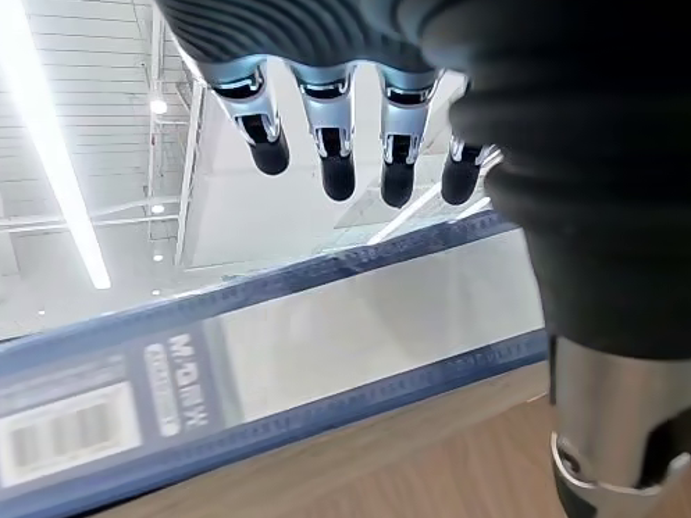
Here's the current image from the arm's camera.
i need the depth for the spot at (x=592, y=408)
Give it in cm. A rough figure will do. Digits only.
7
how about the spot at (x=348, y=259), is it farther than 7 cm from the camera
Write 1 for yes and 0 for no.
1
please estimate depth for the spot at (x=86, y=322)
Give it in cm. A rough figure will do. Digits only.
10
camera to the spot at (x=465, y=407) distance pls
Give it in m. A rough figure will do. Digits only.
0.14
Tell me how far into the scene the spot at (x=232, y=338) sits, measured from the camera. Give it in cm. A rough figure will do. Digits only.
10
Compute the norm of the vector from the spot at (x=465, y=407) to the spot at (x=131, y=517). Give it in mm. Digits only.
98
